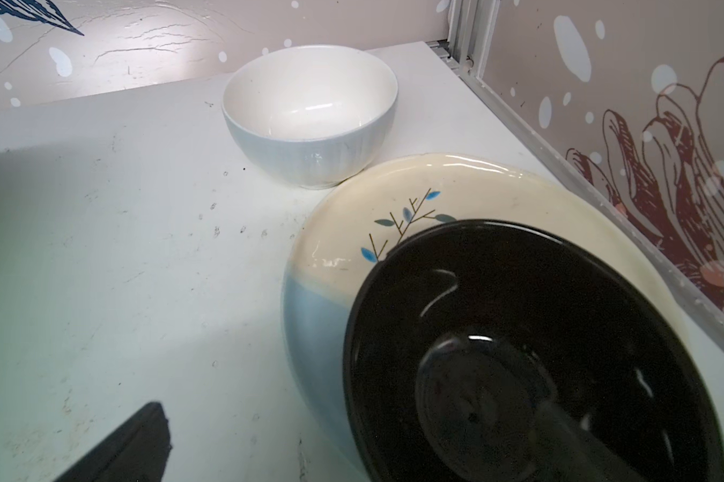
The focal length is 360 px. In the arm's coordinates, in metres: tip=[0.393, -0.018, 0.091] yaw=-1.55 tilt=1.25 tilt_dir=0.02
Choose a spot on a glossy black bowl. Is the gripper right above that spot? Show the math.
Glossy black bowl: at (495, 322)
Where the gripper would land: (347, 442)
Error right in the picture ≈ 0.069 m
Error up in the picture ≈ 0.056 m
Picture right, in the arm's axes = (cos(yaw), sin(yaw)) = (cos(-1.55), sin(-1.55)) = (0.021, -1.000)
Picture up, in the arm's axes = (-sin(yaw), cos(yaw)) = (1.000, 0.021)
Move = error right · picture right + error up · picture up = 0.069 · (0.021, -1.000) + 0.056 · (1.000, 0.021) = (0.057, -0.068) m
Goal = tip + move = (0.393, -0.018) + (0.057, -0.068) = (0.450, -0.086) m
Length of the move = √(0.057² + (-0.068)²) = 0.089 m
Lined up (within 0.02 m)? 0.089 ≥ 0.02, so no
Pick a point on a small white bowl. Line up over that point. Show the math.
Small white bowl: at (309, 102)
Where the gripper would land: (347, 442)
Error right in the picture ≈ -0.034 m
Error up in the picture ≈ 0.254 m
Picture right, in the arm's axes = (cos(yaw), sin(yaw)) = (cos(-1.55), sin(-1.55)) = (0.021, -1.000)
Picture up, in the arm's axes = (-sin(yaw), cos(yaw)) = (1.000, 0.021)
Move = error right · picture right + error up · picture up = -0.034 · (0.021, -1.000) + 0.254 · (1.000, 0.021) = (0.253, 0.039) m
Goal = tip + move = (0.393, -0.018) + (0.253, 0.039) = (0.646, 0.021) m
Length of the move = √(0.253² + 0.039²) = 0.256 m
Lined up before the move (within 0.02 m)? 0.256 ≥ 0.02, so no
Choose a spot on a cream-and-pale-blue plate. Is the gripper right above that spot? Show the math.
Cream-and-pale-blue plate: at (423, 190)
Where the gripper would land: (347, 442)
Error right in the picture ≈ 0.054 m
Error up in the picture ≈ 0.165 m
Picture right, in the arm's axes = (cos(yaw), sin(yaw)) = (cos(-1.55), sin(-1.55)) = (0.021, -1.000)
Picture up, in the arm's axes = (-sin(yaw), cos(yaw)) = (1.000, 0.021)
Move = error right · picture right + error up · picture up = 0.054 · (0.021, -1.000) + 0.165 · (1.000, 0.021) = (0.166, -0.051) m
Goal = tip + move = (0.393, -0.018) + (0.166, -0.051) = (0.559, -0.069) m
Length of the move = √(0.166² + (-0.051)²) = 0.174 m
Lined up (within 0.02 m)? 0.174 ≥ 0.02, so no
